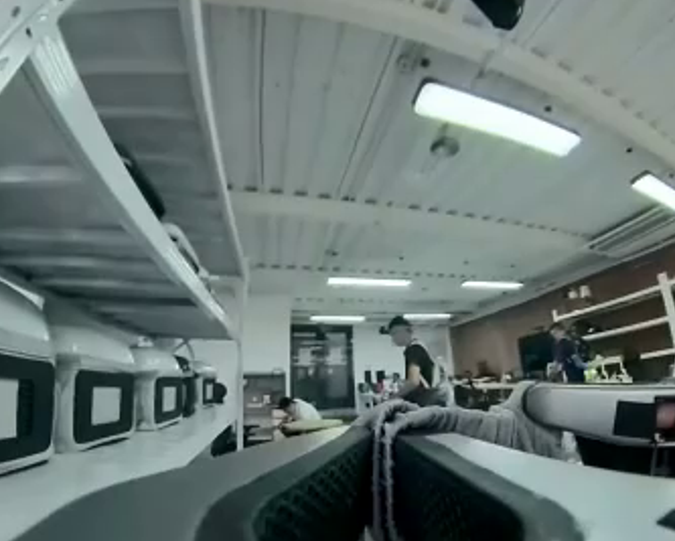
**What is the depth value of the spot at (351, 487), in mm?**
87 mm

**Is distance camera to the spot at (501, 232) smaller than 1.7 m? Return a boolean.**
false

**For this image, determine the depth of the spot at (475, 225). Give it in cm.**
335.1 cm

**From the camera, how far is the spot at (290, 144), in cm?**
235.1 cm

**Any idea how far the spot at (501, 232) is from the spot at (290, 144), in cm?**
267.8 cm

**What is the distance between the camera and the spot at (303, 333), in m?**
5.124 m

